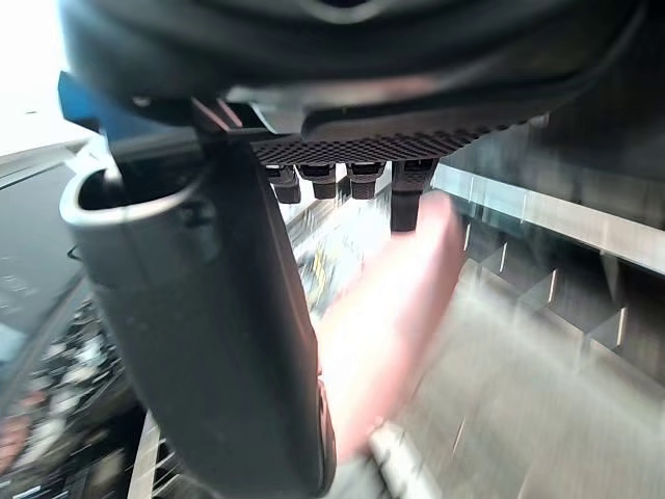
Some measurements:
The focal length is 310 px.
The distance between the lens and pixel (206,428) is 2.4 in.
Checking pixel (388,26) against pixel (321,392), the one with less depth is pixel (388,26).
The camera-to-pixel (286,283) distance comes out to 2.6 in.
